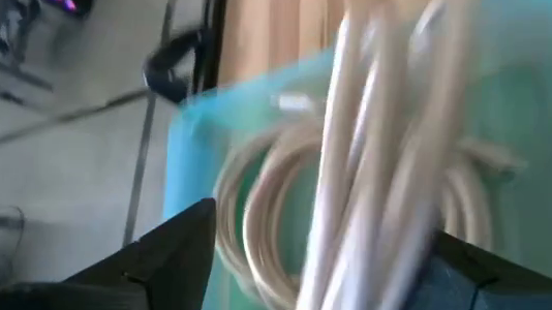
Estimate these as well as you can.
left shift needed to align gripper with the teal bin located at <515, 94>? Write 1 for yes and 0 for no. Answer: 0
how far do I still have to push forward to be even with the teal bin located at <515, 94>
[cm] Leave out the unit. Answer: 9.8
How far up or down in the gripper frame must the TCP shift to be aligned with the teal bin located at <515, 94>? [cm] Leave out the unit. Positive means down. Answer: -2.5
